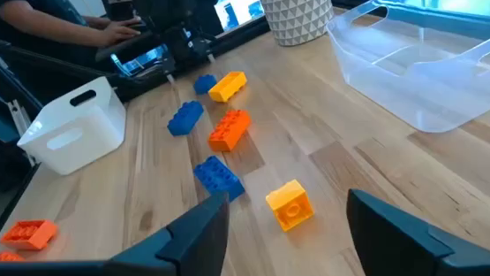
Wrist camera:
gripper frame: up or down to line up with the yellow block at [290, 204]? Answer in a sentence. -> Move the gripper down.
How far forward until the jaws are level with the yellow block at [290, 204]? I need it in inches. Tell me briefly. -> Roughly 4.6 inches.
